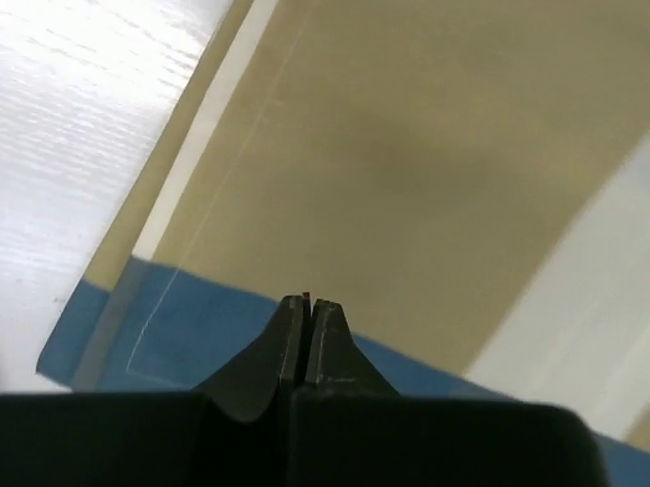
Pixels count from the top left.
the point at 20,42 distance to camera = 179 mm
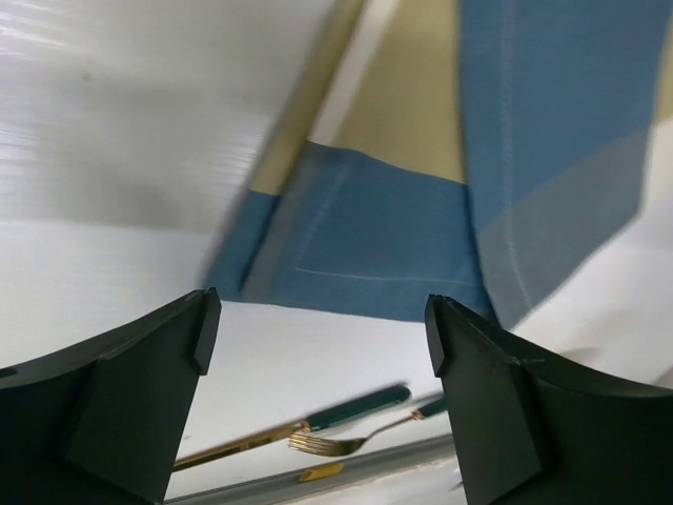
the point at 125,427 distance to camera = 93 mm
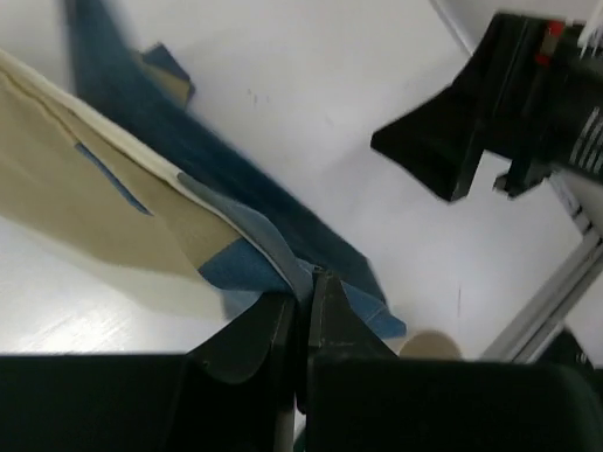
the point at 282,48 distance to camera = 519 mm
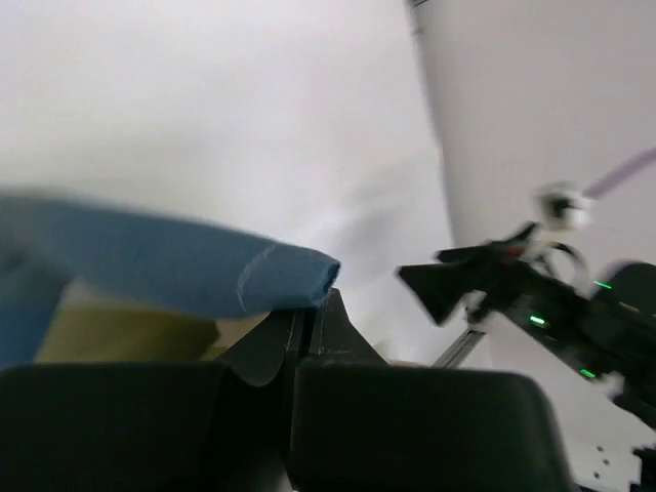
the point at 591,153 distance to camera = 694 mm
